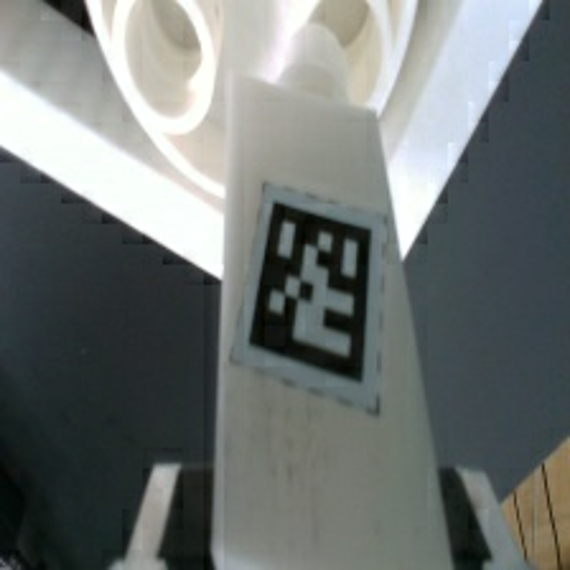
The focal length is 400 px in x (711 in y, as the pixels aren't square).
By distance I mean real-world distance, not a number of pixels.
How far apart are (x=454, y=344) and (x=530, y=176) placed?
68 mm

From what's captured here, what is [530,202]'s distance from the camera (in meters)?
0.184

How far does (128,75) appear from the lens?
0.446 feet

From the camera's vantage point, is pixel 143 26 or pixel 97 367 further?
pixel 97 367

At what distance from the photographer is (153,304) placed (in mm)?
228

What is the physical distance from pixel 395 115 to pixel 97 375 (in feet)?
0.685

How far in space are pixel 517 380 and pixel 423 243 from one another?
89 millimetres

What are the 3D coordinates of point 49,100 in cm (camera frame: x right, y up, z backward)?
(-8.6, 3.6, -14.5)

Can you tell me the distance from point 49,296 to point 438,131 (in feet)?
0.700

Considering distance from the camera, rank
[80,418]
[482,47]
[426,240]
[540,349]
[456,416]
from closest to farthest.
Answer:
[482,47]
[426,240]
[540,349]
[456,416]
[80,418]

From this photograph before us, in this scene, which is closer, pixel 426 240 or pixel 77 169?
pixel 77 169

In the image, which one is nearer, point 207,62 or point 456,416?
point 207,62

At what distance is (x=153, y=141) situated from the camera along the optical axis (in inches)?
6.17

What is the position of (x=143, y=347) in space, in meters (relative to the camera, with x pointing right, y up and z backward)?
(-0.088, -0.023, -0.245)

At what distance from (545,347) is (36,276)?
0.931 feet

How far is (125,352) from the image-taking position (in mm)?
248

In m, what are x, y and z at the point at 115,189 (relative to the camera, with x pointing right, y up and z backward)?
(-0.068, 0.020, -0.158)

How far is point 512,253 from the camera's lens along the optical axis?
197 mm

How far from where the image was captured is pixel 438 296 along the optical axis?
21.2cm

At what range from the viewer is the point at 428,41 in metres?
0.134

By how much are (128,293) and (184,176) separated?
3.50 inches

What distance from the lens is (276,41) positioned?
0.153 metres

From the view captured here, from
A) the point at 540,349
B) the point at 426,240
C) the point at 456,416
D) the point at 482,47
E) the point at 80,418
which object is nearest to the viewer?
the point at 482,47
